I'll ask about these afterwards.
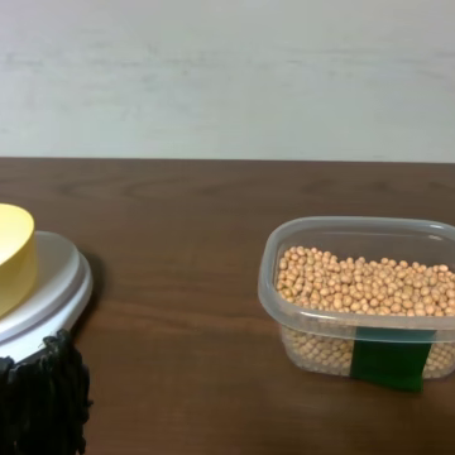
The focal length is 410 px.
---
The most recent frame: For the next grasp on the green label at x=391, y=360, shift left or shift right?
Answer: Right
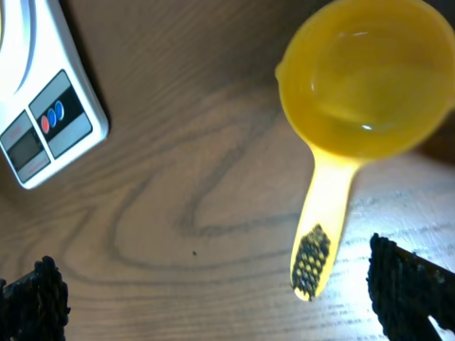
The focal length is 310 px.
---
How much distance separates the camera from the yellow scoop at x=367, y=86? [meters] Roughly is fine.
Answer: About 0.14 meters
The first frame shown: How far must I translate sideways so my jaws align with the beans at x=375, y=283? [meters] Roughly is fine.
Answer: 0.07 meters right
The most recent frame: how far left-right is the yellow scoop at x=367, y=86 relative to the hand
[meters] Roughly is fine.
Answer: 0.08 meters right
